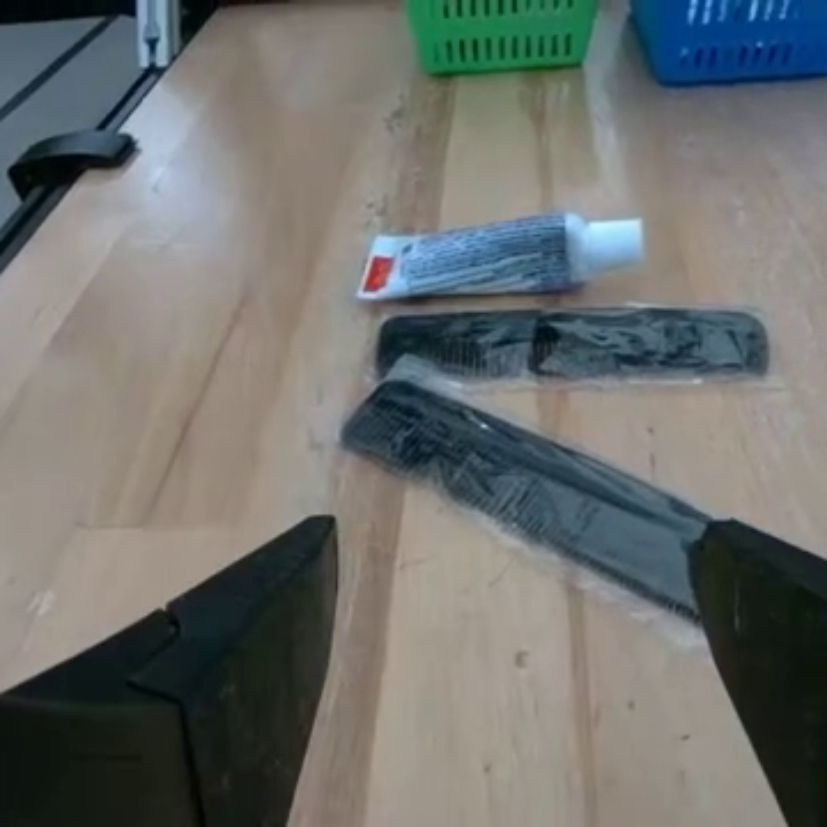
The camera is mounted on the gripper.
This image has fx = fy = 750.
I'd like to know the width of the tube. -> Looks like 0.024m.
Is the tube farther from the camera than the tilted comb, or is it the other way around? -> It would be the tube.
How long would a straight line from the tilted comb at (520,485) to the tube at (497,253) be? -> Estimated: 0.088m.
